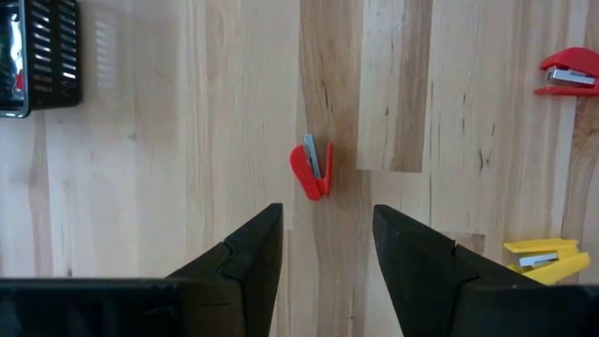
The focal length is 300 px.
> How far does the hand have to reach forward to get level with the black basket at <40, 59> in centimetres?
12.4
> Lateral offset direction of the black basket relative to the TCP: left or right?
left
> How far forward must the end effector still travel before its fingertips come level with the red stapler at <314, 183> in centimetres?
9.1
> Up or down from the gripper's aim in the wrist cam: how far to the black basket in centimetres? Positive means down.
-5.7
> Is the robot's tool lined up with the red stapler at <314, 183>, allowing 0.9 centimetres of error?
No.
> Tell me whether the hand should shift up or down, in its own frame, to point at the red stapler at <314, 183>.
down
